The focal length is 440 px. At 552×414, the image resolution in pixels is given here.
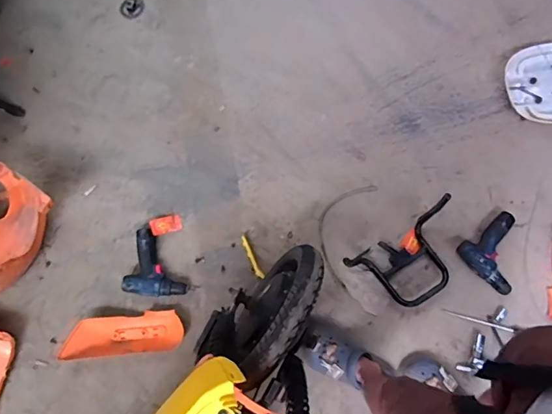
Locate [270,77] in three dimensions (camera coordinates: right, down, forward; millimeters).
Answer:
(-15, -406, 1401)

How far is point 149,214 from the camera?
4.398ft

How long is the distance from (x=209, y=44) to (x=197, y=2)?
0.171 meters

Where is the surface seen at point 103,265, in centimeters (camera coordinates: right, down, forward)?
(-50.5, 17.2, 130.9)

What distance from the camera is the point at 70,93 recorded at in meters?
1.437

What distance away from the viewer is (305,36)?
1.442 metres

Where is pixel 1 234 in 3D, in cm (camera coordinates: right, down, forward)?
(-78.4, 7.9, 129.1)

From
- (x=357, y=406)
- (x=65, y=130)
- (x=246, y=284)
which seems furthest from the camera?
(x=65, y=130)

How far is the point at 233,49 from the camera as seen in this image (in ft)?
4.730

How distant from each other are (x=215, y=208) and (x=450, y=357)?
30.57 inches

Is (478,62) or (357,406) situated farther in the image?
(478,62)

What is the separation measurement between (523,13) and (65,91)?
1480mm

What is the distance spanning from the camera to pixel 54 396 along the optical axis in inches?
47.34

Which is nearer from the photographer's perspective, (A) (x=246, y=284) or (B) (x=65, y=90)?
(A) (x=246, y=284)

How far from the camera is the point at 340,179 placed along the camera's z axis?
51.39 inches

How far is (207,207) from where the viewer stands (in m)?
1.324

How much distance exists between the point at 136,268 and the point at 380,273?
27.47 inches

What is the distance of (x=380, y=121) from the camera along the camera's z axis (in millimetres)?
1350

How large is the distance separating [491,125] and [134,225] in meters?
1.110

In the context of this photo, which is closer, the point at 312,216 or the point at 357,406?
the point at 357,406

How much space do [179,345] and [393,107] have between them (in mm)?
936

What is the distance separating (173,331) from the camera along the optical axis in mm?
1223

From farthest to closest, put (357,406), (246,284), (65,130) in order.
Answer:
(65,130)
(246,284)
(357,406)
